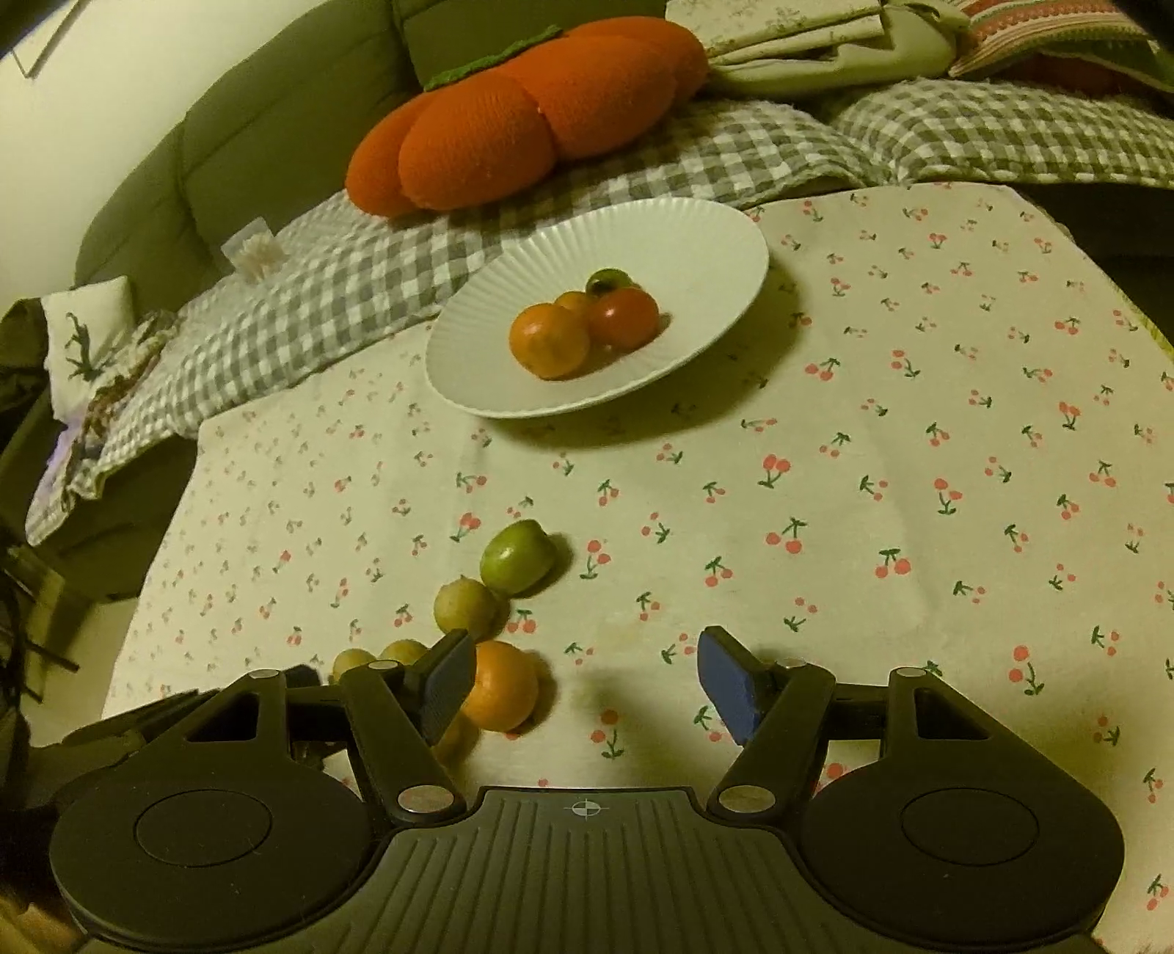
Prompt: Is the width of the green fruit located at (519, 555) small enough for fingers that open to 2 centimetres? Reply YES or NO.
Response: NO

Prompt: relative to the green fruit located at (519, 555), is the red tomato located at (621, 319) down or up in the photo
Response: up

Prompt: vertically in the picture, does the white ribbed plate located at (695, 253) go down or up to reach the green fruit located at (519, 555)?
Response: down

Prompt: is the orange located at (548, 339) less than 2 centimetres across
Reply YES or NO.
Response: NO

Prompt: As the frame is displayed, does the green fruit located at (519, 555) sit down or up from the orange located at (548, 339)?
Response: down

